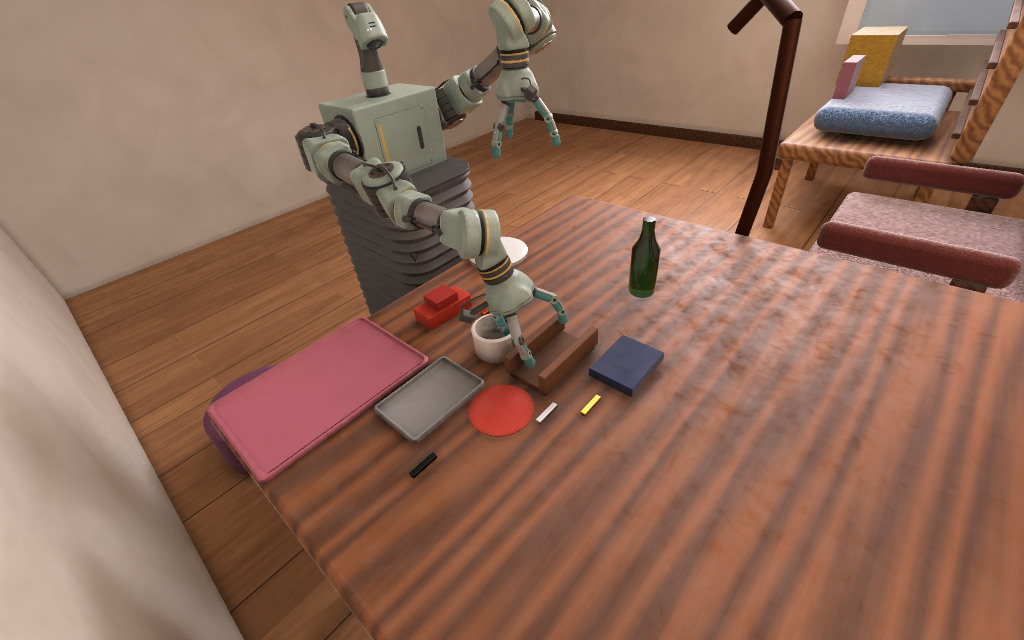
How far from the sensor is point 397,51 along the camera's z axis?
384.7 cm

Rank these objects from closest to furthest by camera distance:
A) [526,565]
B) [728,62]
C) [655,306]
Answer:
1. [526,565]
2. [655,306]
3. [728,62]

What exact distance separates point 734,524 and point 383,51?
4.304 metres

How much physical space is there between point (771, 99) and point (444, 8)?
13.157 feet

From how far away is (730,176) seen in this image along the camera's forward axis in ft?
11.265

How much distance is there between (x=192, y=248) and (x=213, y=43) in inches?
54.63

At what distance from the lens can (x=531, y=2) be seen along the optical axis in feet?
3.194

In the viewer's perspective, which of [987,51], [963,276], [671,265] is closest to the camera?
[671,265]

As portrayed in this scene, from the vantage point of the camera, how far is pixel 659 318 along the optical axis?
938 mm

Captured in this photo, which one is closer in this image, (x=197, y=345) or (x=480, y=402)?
(x=480, y=402)

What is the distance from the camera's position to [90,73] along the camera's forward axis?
2539mm

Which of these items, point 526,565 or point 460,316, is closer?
point 526,565

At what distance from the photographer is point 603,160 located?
395.6 cm

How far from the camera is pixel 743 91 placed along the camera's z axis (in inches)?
146.80

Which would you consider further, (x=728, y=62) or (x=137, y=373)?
(x=728, y=62)

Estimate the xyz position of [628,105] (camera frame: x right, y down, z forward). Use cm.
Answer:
(117.5, -216.4, 444.9)

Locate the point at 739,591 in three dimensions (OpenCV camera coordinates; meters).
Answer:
(0.271, 0.324, 0.526)

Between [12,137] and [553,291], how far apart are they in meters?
3.271

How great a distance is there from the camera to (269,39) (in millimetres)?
3121

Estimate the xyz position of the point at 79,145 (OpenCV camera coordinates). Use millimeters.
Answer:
(-2559, -1033, 2609)

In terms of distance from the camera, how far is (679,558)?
0.561 meters

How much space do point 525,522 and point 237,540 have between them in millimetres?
1318

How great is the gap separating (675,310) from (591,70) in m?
4.399
